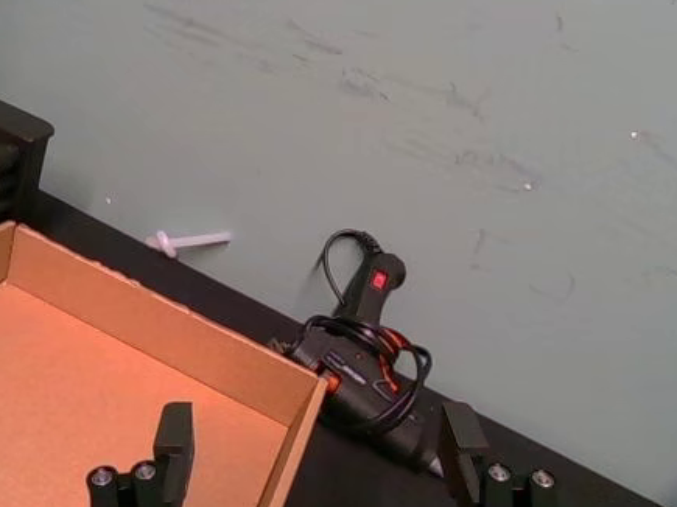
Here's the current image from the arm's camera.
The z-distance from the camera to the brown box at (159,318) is 338 mm.
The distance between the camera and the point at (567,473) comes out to 416 mm.
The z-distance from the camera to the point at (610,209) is 374 mm.
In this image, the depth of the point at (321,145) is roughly 399 mm.
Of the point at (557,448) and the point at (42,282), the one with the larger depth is the point at (557,448).
